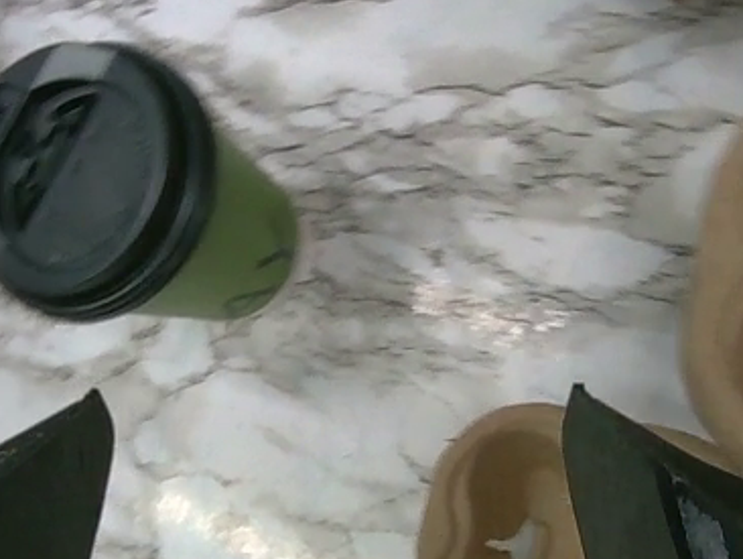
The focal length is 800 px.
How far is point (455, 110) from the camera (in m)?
0.328
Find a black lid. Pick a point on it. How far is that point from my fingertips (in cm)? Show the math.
Where the fingertips would meet: at (334, 419), depth ~ 14.9 cm
Black lid: at (84, 175), depth ~ 24.0 cm
Forward = object depth - fingertip depth = 24.0 - 14.9 = 9.1 cm
Right of the fingertips ~ -7.9 cm
Down from the fingertips ~ -6.1 cm
Distance = sqrt(forward**2 + right**2 + down**2) = sqrt(9.1**2 + (-7.9)**2 + (-6.1)**2) = 13.5 cm
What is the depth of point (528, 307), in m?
0.306
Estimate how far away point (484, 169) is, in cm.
32.0
